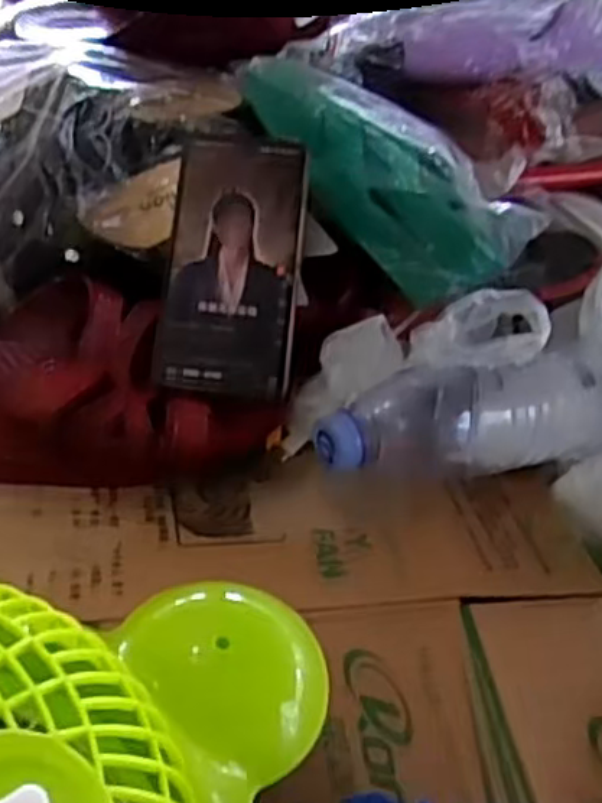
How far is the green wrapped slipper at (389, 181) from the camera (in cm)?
57.9
